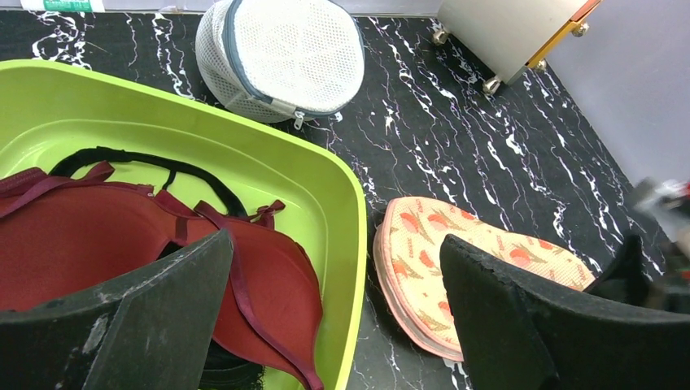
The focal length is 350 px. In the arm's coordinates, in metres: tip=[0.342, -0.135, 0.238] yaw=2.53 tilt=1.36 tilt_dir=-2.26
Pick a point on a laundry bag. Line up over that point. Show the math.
Laundry bag: at (281, 49)
Going straight down, the gripper lands at: (263, 311)
Offset right in the image ≈ -0.017 m (measured parallel to the ground, though from here the point appears right of the landing spot)
Offset up in the image ≈ 0.259 m
Image right, in the arm's axes = (cos(yaw), sin(yaw)) = (cos(2.53), sin(2.53)) = (-0.819, 0.574)
Image up, in the arm's axes = (-sin(yaw), cos(yaw)) = (-0.574, -0.819)
Move = offset right × image right + offset up × image up = -0.017 × (-0.819, 0.574) + 0.259 × (-0.574, -0.819) = (-0.135, -0.222) m
Target = tip + move = (0.342, -0.135) + (-0.135, -0.222) = (0.207, -0.357) m
Distance to move = √((-0.135)² + (-0.222)²) = 0.260 m
Lined up before moving (within 0.02 m)? 0.260 ≥ 0.02, so no
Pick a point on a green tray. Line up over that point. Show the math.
Green tray: at (72, 109)
Going straight down, the gripper lands at: (263, 311)
Offset right in the image ≈ -0.197 m
Offset up in the image ≈ 0.172 m
Image right, in the arm's axes = (cos(yaw), sin(yaw)) = (cos(2.53), sin(2.53)) = (-0.819, 0.574)
Image up, in the arm's axes = (-sin(yaw), cos(yaw)) = (-0.574, -0.819)
Move = offset right × image right + offset up × image up = -0.197 × (-0.819, 0.574) + 0.172 × (-0.574, -0.819) = (0.063, -0.254) m
Target = tip + move = (0.342, -0.135) + (0.063, -0.254) = (0.405, -0.389) m
Distance to move = √(0.063² + (-0.254)²) = 0.262 m
Lined up before moving (within 0.02 m)? 0.262 ≥ 0.02, so no
